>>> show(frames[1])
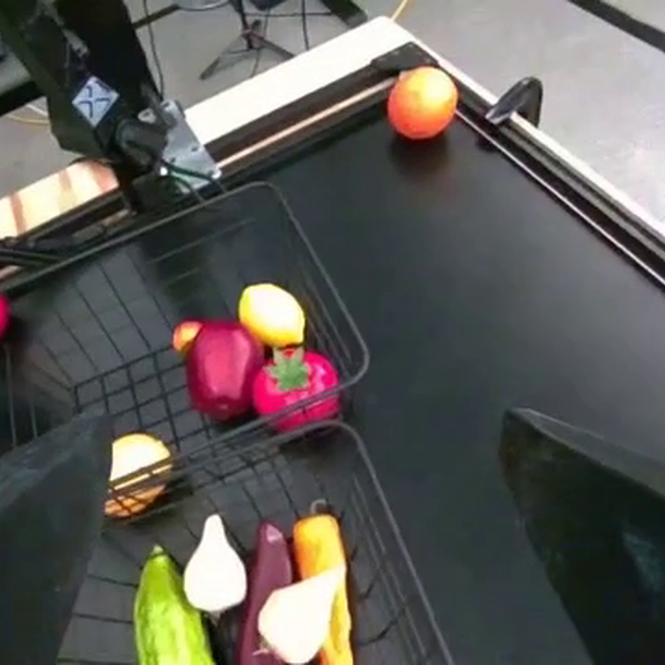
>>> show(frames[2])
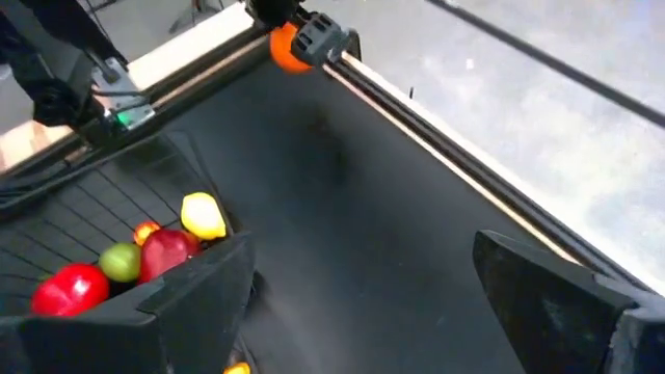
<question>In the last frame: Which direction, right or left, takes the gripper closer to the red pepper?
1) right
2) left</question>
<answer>2</answer>
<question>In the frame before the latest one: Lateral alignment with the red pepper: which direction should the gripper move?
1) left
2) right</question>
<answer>1</answer>
